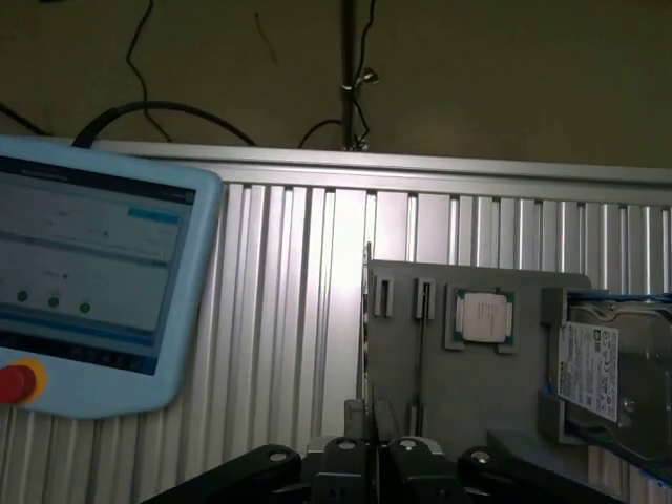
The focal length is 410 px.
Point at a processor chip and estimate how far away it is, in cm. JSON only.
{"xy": [483, 317], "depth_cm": 36.2}
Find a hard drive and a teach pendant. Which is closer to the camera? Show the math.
Hard drive: pixel (615, 373), depth ~ 27.6 cm
Teach pendant: pixel (96, 285), depth ~ 35.7 cm
Compare the depths: 27.6 < 35.7
Closer: hard drive
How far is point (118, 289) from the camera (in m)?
0.357
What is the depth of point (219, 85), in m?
1.255
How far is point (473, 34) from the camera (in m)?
1.275
